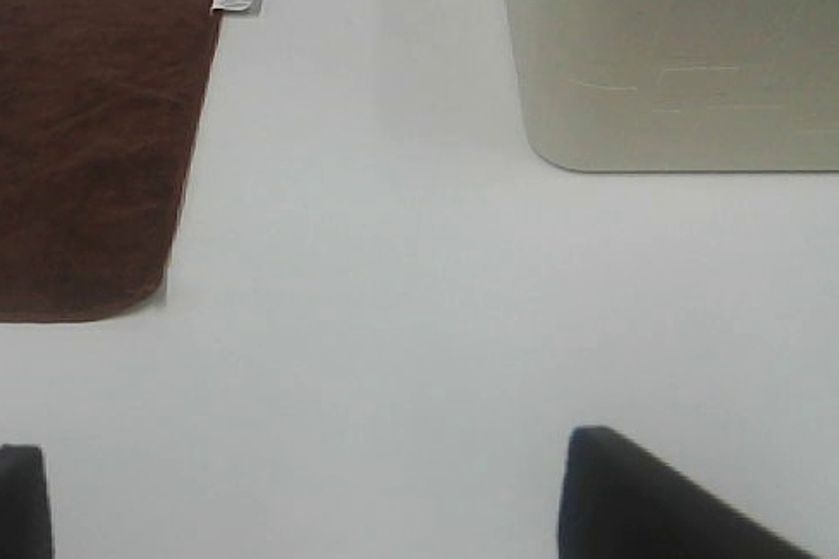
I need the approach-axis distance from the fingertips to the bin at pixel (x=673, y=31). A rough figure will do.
It's 29cm.
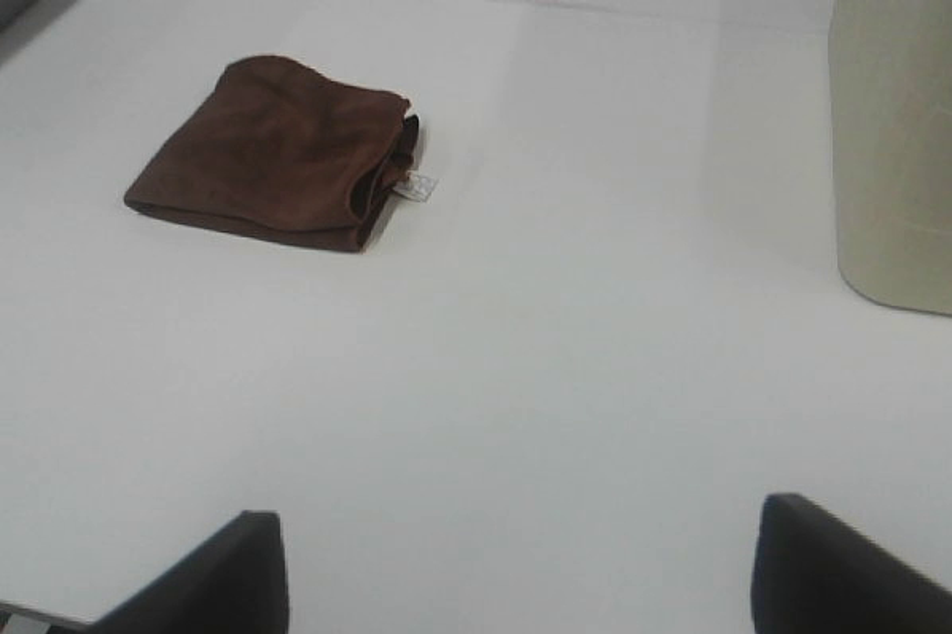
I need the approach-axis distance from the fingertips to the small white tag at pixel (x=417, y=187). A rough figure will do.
It's 43cm.
